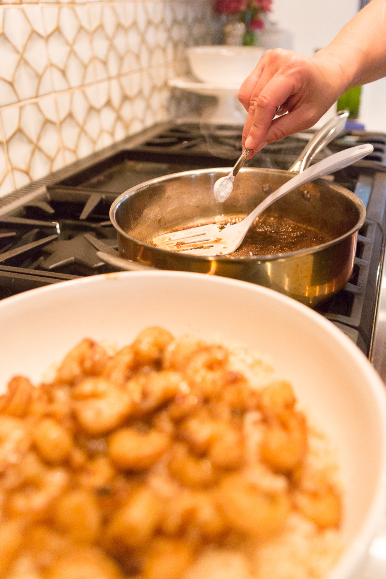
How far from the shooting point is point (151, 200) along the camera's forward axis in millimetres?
728

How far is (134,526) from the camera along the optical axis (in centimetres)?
26

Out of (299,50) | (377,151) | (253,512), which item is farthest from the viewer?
(299,50)

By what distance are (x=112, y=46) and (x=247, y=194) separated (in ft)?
2.29

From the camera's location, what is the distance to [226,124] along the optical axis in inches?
58.1

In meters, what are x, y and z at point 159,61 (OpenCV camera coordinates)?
(-0.11, -0.75, 1.50)

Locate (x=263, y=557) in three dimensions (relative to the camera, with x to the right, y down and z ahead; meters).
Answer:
(0.04, 0.16, 0.27)

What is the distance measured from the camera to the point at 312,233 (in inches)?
29.2

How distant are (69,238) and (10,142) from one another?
0.90 ft

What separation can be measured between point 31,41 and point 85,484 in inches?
35.9

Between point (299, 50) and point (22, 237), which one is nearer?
point (22, 237)

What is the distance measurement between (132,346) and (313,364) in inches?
6.0

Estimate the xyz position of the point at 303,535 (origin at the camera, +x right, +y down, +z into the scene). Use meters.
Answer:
(0.07, 0.15, 0.28)

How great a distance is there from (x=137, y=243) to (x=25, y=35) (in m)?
0.65

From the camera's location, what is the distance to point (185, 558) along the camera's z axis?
255 mm

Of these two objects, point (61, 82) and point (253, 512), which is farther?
point (61, 82)

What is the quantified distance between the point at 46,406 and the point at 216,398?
0.13 meters

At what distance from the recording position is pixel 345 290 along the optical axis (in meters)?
0.57

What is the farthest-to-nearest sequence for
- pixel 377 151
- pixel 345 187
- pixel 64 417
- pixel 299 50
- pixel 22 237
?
pixel 299 50 > pixel 377 151 > pixel 345 187 > pixel 22 237 > pixel 64 417

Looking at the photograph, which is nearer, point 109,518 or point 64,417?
point 109,518

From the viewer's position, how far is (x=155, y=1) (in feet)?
4.56

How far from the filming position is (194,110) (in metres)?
1.86

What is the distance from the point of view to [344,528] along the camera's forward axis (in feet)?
0.88
